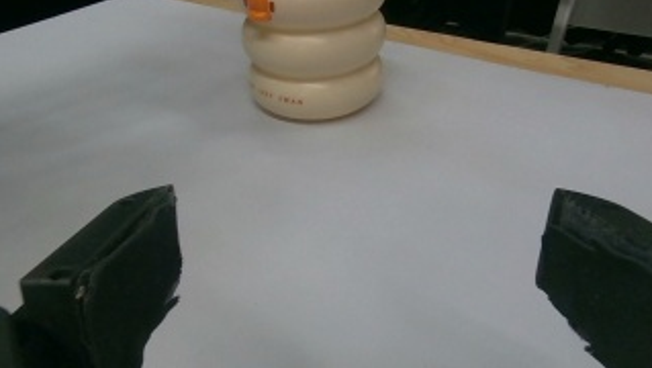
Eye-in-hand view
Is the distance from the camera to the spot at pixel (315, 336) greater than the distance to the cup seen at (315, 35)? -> no
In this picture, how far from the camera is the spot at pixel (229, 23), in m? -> 0.503 meters
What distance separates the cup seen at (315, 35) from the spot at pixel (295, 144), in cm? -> 7.0 centimeters
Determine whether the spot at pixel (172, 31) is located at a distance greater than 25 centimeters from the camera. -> yes
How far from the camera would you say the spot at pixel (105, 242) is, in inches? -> 2.7 inches
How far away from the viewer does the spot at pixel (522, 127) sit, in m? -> 0.305 meters
